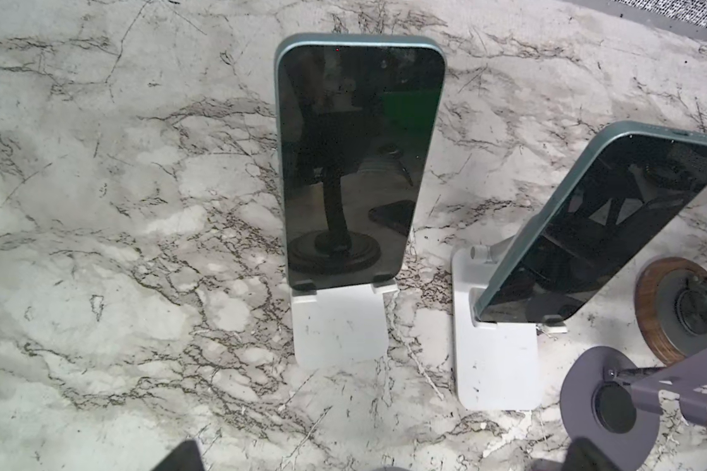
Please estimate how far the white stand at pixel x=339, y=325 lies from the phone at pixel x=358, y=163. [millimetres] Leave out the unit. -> 136
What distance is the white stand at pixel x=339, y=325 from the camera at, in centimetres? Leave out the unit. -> 29.5
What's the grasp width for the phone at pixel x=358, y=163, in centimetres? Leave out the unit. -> 6.9
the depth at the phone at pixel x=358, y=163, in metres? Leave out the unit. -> 0.198
